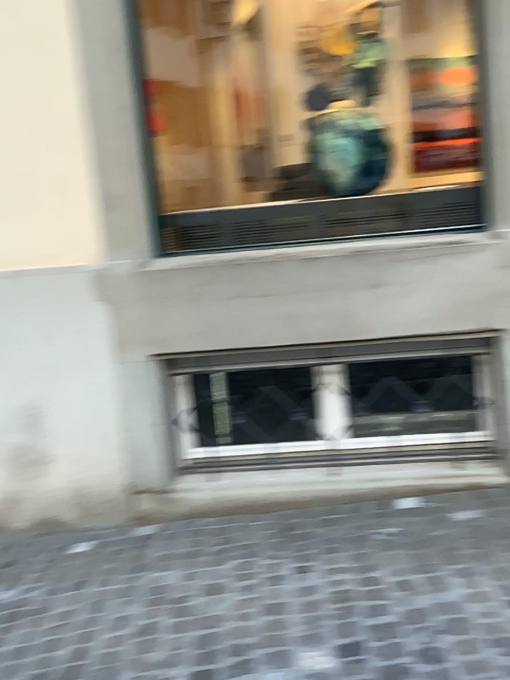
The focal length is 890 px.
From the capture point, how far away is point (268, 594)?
10.1 feet

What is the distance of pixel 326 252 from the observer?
12.3 feet

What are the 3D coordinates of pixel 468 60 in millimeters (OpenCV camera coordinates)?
(868, -1136, 3542)

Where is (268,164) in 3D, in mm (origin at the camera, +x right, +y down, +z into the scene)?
(62, -811, 4082)

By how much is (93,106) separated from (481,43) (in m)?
1.62

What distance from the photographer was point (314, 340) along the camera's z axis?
3801 millimetres

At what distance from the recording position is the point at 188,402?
4090mm

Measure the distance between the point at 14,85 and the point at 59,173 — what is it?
403 mm

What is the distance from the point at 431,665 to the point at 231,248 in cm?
211

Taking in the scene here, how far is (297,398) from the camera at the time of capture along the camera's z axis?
161 inches

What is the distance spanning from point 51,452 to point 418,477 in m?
1.63

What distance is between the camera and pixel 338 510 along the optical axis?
3758mm

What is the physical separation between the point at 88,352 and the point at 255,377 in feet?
2.51

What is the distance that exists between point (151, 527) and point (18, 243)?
53.4 inches

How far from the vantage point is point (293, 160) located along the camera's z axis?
13.3 feet

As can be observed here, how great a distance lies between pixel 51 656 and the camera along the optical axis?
2.89 metres

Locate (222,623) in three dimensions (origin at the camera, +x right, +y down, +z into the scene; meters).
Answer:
(-0.11, 0.93, 2.92)

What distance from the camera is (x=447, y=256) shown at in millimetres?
3649
